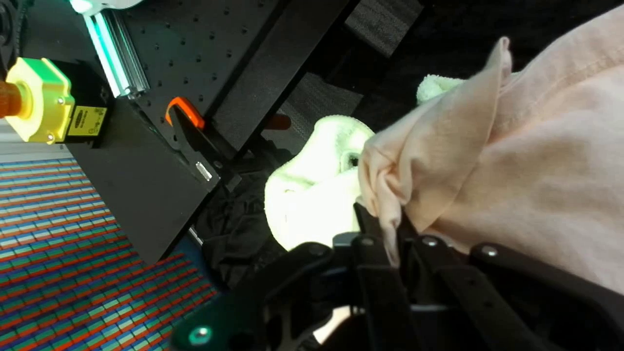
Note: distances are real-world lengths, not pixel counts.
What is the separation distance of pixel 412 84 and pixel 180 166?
247mm

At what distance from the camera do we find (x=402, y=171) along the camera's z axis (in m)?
0.160

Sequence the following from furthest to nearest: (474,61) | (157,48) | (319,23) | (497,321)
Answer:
(157,48), (319,23), (474,61), (497,321)

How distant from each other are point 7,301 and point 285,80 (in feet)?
3.446

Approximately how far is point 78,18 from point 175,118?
0.650 ft

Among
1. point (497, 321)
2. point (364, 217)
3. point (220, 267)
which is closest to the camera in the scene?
point (497, 321)

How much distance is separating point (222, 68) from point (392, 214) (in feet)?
0.771

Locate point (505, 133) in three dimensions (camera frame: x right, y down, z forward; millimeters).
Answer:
(90, -21, 168)

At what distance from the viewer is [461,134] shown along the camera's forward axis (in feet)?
0.526

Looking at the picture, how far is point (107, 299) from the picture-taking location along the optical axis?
3.466 feet

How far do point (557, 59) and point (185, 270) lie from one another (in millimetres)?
1347

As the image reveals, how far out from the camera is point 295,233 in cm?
27.9

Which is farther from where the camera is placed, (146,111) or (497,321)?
(146,111)

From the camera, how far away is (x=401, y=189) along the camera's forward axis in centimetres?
15.9

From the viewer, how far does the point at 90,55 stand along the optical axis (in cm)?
40.0

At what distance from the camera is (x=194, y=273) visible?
1331mm

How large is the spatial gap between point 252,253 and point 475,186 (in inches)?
48.91

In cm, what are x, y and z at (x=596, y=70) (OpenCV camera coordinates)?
(12.8, -4.9, 16.2)

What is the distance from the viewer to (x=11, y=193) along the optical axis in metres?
1.127

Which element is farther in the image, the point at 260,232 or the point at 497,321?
the point at 260,232

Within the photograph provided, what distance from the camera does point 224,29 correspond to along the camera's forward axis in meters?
0.313

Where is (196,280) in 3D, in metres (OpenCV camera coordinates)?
(-0.429, 0.375, 1.313)

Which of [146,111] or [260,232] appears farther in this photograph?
[260,232]
